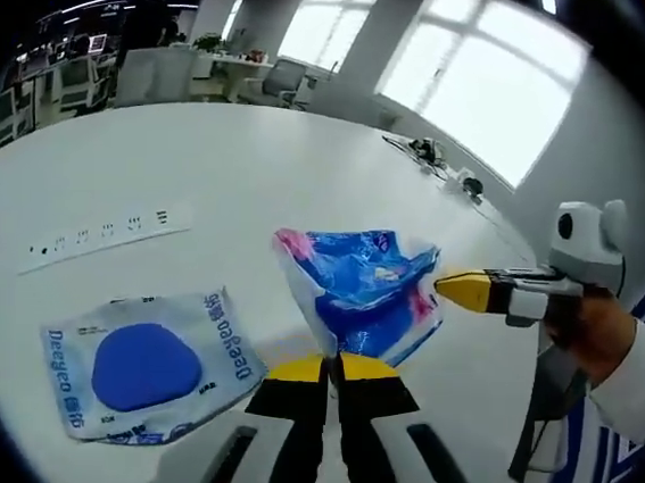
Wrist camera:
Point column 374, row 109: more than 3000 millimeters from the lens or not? No.
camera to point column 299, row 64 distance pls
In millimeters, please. Depth: 2214 millimeters.
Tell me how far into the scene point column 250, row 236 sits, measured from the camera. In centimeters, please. Estimated at 31.2 centimeters.
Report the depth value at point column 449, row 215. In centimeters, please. 69.9 centimeters.
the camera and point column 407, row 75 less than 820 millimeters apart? No.
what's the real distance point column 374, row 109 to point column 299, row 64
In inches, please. Around 58.4 inches.
